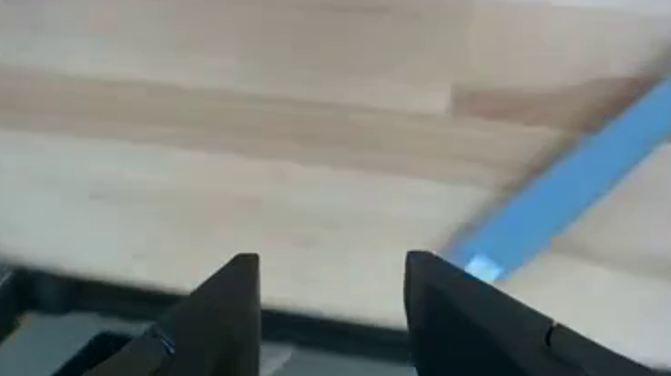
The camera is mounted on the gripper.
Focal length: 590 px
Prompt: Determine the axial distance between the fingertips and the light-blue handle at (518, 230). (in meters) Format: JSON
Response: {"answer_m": 0.115}

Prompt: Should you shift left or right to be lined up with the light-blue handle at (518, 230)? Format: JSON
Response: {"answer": "right"}

